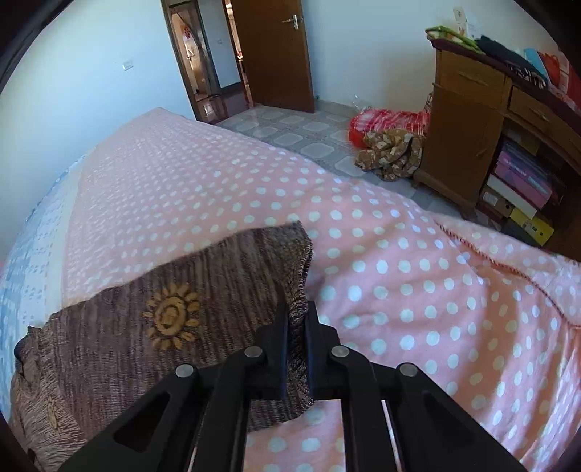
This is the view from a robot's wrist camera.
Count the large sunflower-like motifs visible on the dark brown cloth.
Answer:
There is one large flower motif on the dark brown cloth.
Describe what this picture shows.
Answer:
A dark gripper reaches over a bed with a pink polka-dot cover, where a dark brown cloth is spread out, with a wooden piece of furniture and an open doorway in the background.
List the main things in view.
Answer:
A bed with a polka-dot cover, a dark brown cloth, a wooden piece of furniture with items on it, a brown door, bundled fabric on a tiled floor, and the gripper's dark fingers.
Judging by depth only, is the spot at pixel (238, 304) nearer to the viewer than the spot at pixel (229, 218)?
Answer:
yes
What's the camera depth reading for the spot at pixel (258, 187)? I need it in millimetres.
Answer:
approx. 228 millimeters
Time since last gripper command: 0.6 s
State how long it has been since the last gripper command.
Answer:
It has been 0.6 s since the last gripper command.
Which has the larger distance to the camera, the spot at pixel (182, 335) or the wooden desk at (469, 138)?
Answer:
the wooden desk at (469, 138)
